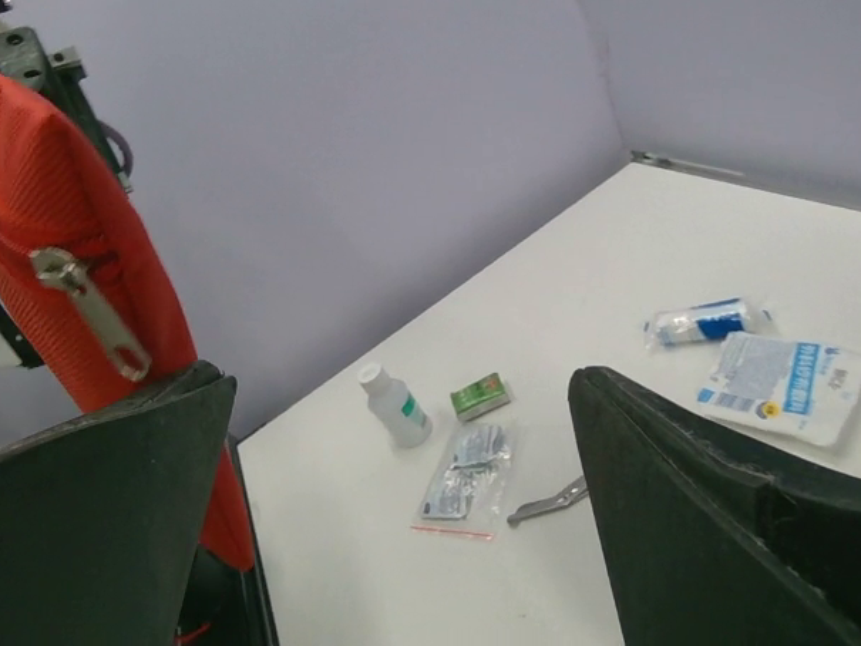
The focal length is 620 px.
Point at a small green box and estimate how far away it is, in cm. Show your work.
Location: (478, 397)
Edges: (455, 409), (504, 386)
Apparent size = sqrt((504 - 455)^2 + (409 - 386)^2) = 54 px
Real size ≈ 5.7 cm
Depth = focal length * real size / apparent size = 620 * 5.7 / 54 = 65.4 cm
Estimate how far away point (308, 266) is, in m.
0.840
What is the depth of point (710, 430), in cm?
9.9
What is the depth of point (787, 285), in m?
0.583
